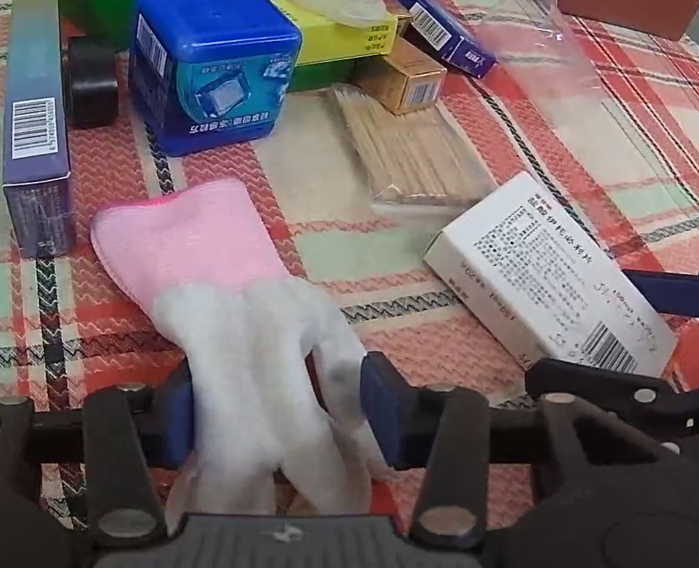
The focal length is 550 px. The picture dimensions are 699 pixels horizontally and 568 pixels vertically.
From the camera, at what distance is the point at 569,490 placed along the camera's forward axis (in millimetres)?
70

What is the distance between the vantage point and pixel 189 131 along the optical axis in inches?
8.00

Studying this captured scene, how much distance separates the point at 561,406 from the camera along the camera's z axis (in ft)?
0.32

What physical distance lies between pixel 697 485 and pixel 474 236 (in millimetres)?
154

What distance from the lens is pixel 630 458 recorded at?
0.275 feet

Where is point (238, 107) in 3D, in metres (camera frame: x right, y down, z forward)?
(-0.044, -0.071, 0.208)

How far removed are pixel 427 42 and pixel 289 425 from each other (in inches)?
10.21

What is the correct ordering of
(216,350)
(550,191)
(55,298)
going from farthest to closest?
(550,191)
(55,298)
(216,350)

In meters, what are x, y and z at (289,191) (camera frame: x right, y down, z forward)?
(-0.025, -0.038, 0.223)

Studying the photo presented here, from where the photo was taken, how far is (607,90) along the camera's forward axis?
392 mm

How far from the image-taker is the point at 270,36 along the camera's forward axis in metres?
0.19

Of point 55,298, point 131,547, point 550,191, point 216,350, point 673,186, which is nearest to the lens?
point 131,547

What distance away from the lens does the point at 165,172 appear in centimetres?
20.7

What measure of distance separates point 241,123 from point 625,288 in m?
0.18

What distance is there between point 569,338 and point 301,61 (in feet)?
0.55

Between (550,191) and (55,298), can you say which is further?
(550,191)

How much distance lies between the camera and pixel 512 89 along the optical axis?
13.44 inches

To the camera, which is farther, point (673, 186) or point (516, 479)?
point (673, 186)

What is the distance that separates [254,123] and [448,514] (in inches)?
7.54

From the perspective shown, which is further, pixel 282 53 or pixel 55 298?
pixel 282 53

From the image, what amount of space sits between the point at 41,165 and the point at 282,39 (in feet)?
0.34

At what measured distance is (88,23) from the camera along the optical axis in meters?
0.23

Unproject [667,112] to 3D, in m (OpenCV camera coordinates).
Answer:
(0.304, -0.150, 0.429)
